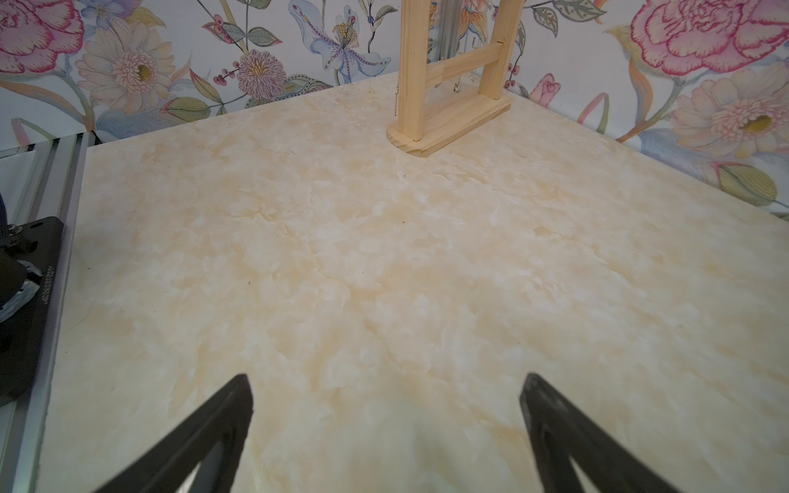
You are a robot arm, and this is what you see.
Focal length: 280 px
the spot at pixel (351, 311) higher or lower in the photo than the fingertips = higher
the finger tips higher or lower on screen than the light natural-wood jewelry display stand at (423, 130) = lower
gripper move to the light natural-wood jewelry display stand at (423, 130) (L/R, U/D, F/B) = right: 57 mm / up: 33 mm / forward: 399 mm
